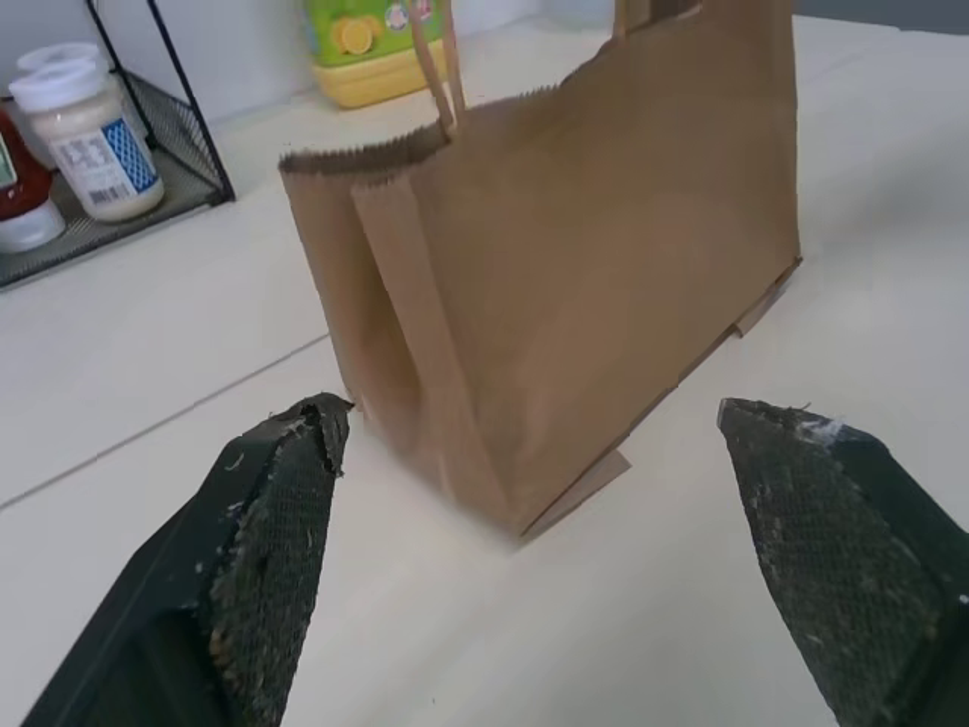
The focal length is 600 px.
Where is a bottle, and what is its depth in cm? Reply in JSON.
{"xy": [68, 102], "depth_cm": 40.0}
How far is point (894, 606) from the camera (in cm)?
6.2
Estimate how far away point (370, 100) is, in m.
0.589
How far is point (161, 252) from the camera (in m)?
0.420
